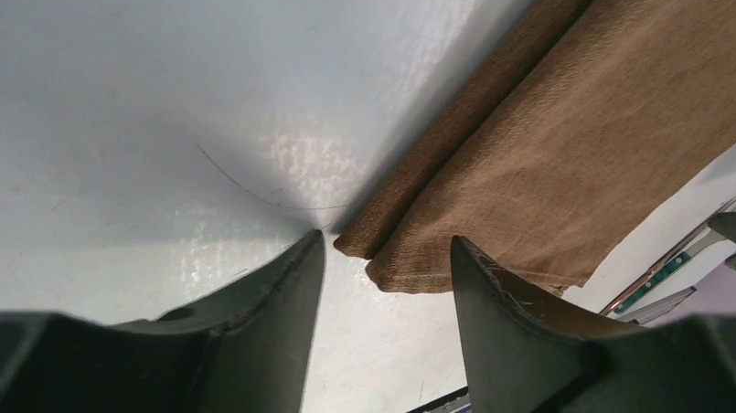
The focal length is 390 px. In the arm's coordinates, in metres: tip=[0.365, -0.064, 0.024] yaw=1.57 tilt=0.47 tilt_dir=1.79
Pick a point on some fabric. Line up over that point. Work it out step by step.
Fabric: pixel (647, 90)
Spot straight below the gripper: (376, 227)
Offset right in the picture ≈ 0.146 m
Offset up in the picture ≈ 0.021 m
Picture right, in the arm's axes = (cos(yaw), sin(yaw)) = (cos(1.57), sin(1.57)) = (0.001, 1.000)
Picture up, in the arm's axes = (-sin(yaw), cos(yaw)) = (-1.000, 0.001)
Move = offset right × picture right + offset up × picture up = 0.146 × (0.001, 1.000) + 0.021 × (-1.000, 0.001) = (-0.021, 0.146) m
Target = tip + move = (0.365, -0.064) + (-0.021, 0.146) = (0.344, 0.082) m
Length of the move = √((-0.021)² + 0.146²) = 0.148 m
Already lined up (within 0.02 m)? 0.148 ≥ 0.02, so no
